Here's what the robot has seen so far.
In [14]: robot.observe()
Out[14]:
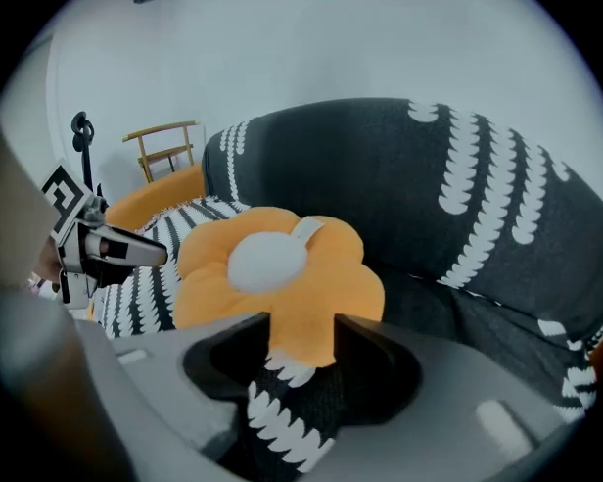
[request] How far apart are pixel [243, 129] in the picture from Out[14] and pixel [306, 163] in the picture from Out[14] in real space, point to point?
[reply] 26.8 centimetres
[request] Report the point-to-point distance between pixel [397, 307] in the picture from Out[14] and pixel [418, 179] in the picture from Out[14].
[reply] 19.9 centimetres
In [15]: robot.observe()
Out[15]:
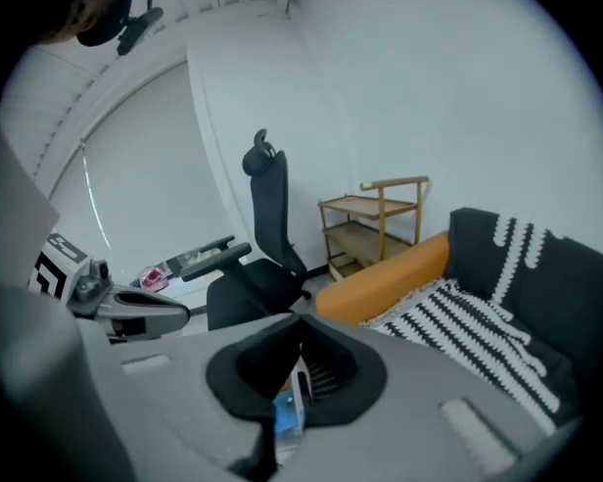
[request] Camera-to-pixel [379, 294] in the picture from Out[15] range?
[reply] 39.9 centimetres
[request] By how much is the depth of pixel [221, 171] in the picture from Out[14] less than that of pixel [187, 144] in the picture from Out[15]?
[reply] 46.5 centimetres
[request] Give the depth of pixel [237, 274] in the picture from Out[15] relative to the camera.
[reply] 44.5 centimetres
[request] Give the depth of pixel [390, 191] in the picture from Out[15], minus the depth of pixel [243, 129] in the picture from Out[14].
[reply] 37.6 centimetres
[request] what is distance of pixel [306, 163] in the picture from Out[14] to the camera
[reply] 28.9 centimetres
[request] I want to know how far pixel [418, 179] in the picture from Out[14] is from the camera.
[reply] 18.5 centimetres
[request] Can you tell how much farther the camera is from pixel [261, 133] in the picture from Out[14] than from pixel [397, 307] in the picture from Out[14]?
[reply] 14.1 centimetres
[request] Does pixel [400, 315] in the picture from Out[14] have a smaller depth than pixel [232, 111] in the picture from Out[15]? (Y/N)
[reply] Y
